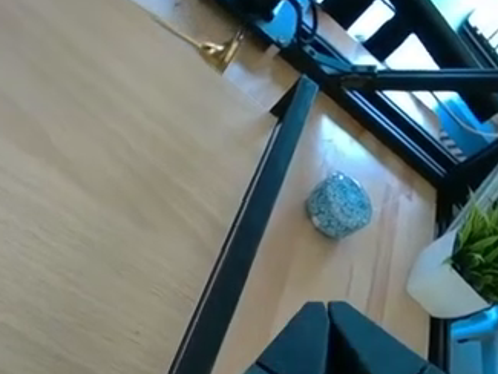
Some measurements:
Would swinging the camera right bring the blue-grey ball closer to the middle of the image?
yes

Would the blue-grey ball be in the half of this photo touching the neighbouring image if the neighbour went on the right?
yes

